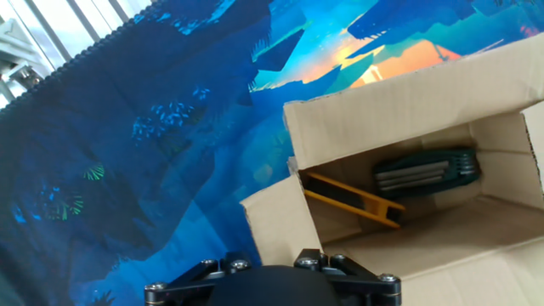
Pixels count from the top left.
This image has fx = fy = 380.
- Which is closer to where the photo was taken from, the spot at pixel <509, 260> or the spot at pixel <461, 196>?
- The spot at pixel <509, 260>
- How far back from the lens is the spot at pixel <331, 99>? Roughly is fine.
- 278 mm
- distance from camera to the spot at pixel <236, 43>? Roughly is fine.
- 441 mm
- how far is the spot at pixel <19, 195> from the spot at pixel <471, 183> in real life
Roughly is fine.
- 519 mm
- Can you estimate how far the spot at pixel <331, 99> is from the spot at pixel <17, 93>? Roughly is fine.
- 375 mm
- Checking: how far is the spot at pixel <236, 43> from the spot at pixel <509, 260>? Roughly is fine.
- 341 mm
